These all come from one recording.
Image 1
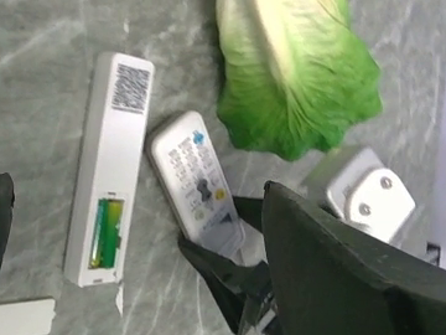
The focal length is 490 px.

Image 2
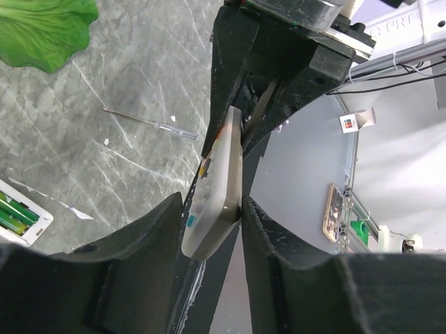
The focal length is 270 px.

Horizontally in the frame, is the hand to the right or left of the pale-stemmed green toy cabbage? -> right
